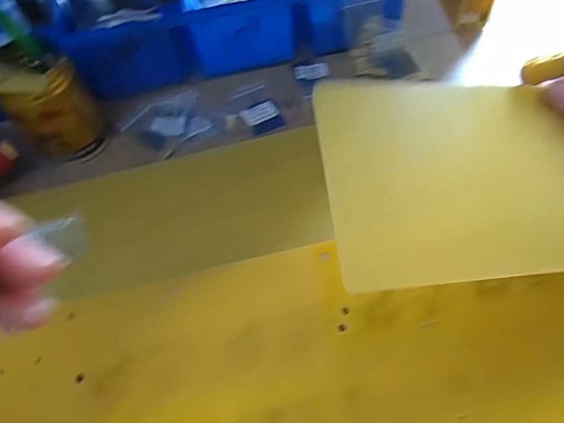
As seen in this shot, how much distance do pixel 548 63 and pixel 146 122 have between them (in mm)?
330

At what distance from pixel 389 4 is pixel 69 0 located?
30.5 cm

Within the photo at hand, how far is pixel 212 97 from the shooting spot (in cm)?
41.6

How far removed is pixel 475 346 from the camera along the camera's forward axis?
0.791ft

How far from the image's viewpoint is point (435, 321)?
0.811ft

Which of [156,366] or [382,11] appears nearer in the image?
[156,366]

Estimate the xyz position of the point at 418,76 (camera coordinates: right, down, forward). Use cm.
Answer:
(13.5, -13.3, 40.5)

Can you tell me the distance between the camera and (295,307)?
250mm

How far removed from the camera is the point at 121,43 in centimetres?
37.3

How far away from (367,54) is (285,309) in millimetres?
290

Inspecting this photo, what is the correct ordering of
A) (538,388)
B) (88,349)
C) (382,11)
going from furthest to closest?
1. (382,11)
2. (88,349)
3. (538,388)

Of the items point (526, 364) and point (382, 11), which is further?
point (382, 11)

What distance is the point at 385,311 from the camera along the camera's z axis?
25.3cm

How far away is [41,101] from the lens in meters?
0.34

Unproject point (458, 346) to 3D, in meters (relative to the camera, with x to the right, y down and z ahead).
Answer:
(0.100, 0.075, 0.240)

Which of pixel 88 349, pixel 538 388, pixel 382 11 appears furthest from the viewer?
pixel 382 11

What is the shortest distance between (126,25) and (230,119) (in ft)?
0.39

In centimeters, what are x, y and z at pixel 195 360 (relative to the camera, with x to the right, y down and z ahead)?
(-4.7, 8.1, 24.3)

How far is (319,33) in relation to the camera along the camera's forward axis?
0.41 m

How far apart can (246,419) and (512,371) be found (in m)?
0.15

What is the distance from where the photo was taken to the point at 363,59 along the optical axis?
42.2 cm

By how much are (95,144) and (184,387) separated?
9.92 inches

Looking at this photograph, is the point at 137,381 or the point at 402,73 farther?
the point at 402,73
